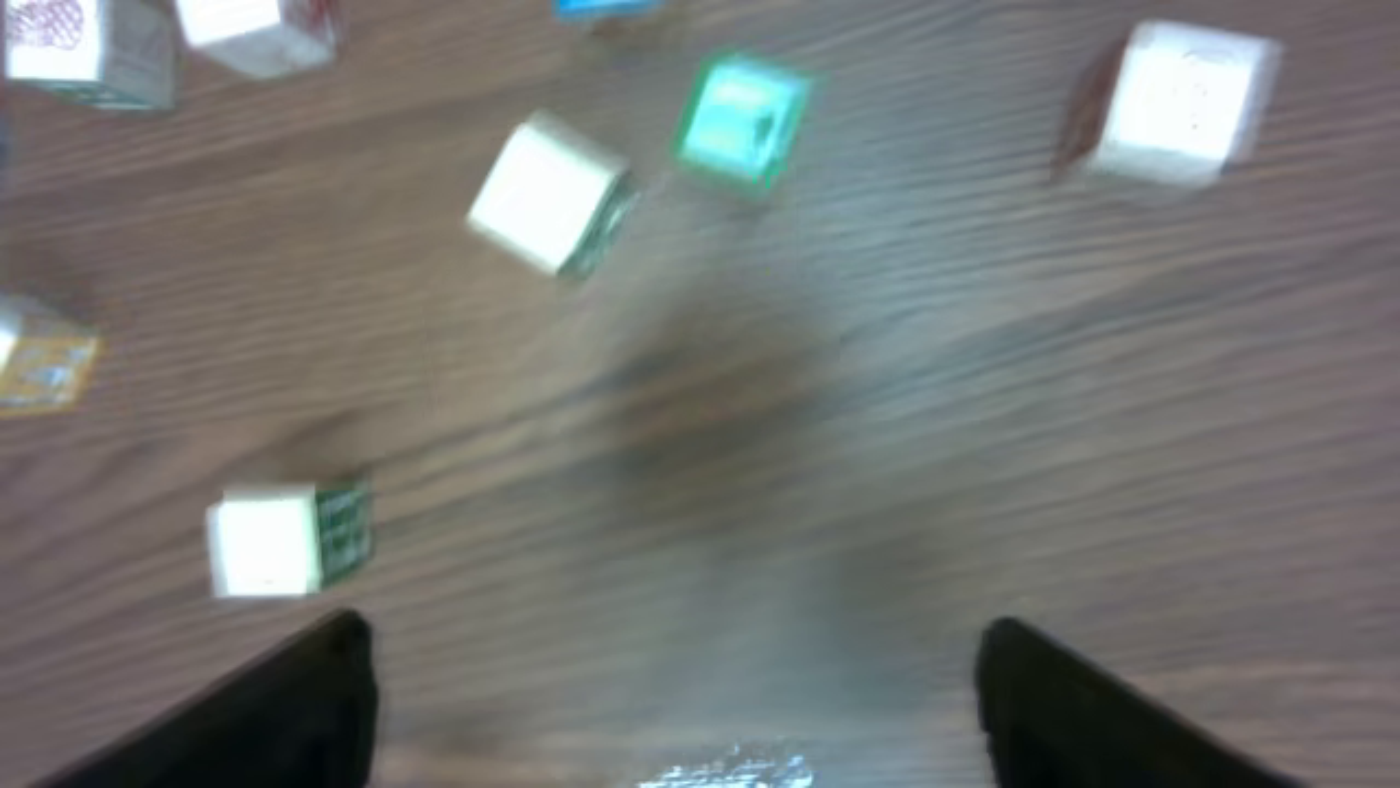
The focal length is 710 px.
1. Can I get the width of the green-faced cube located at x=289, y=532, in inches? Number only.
1.3
